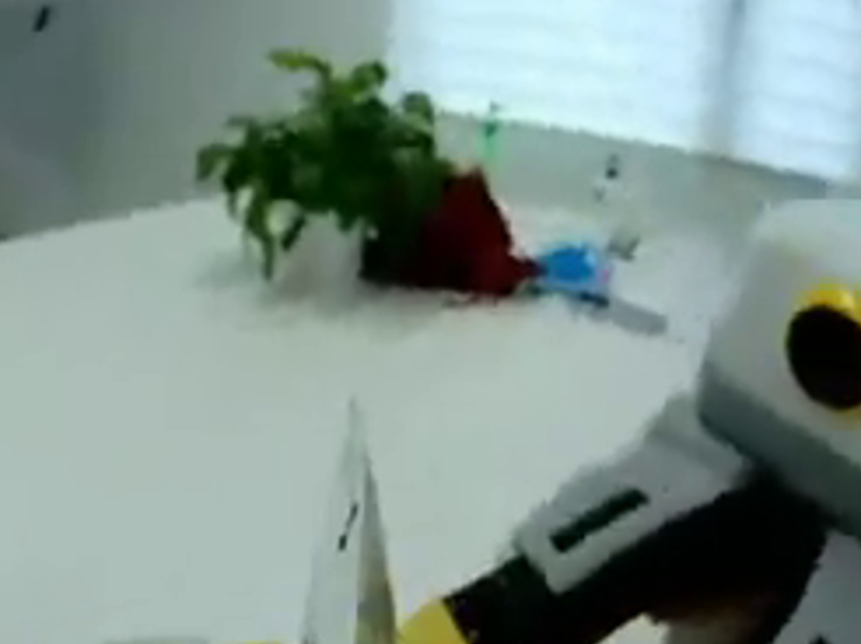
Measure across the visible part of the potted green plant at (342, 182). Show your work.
True size ~ 30.6 cm
Edge pixels: (253, 116), (414, 235)
Size in pixels = sqrt((414 - 253)**2 + (235 - 116)**2) = 200 px
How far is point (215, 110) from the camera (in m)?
2.961
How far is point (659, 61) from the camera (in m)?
2.169
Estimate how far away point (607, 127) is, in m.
2.305
